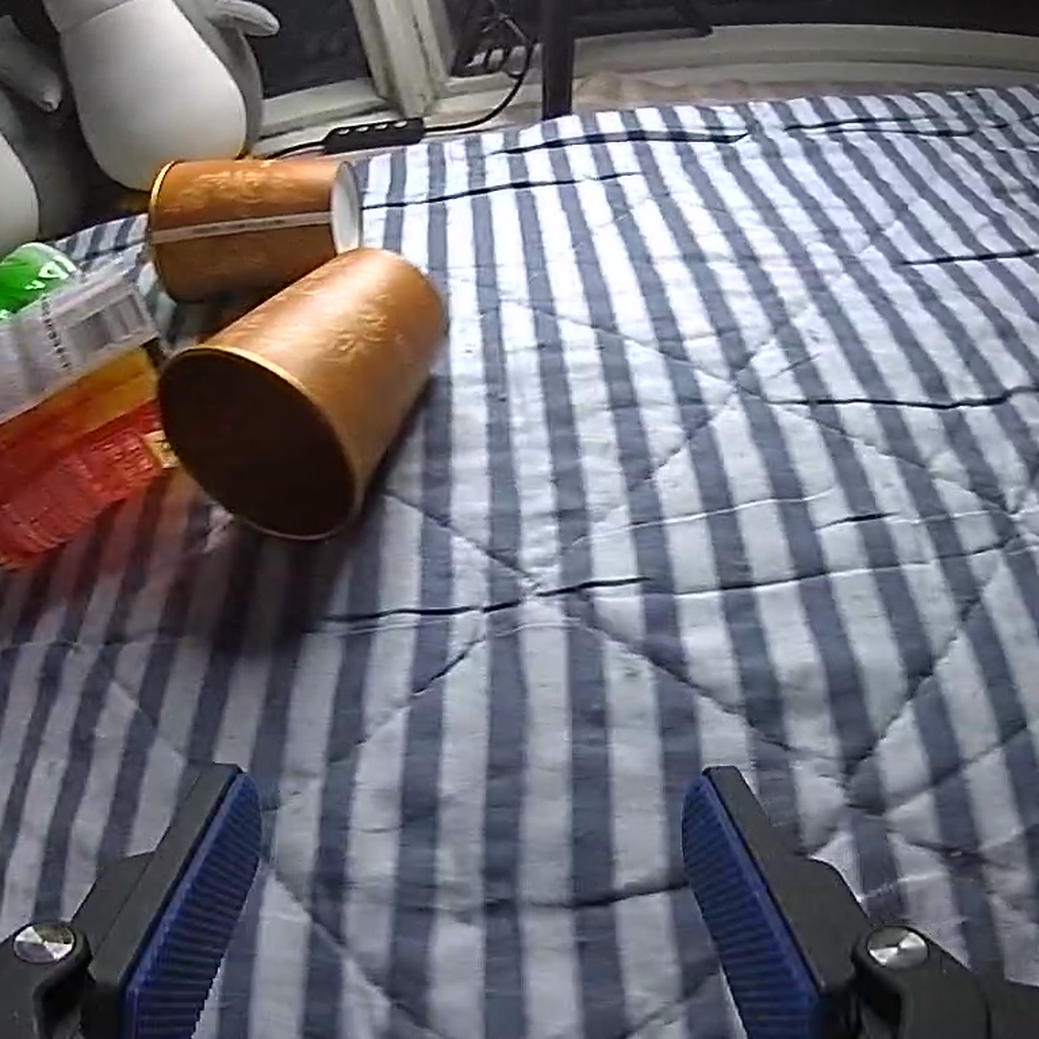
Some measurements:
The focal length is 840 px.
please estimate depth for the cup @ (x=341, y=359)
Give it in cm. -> About 23.4 cm.
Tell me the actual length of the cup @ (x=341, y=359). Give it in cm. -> About 9.8 cm.
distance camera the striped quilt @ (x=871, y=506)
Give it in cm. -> About 22.7 cm.
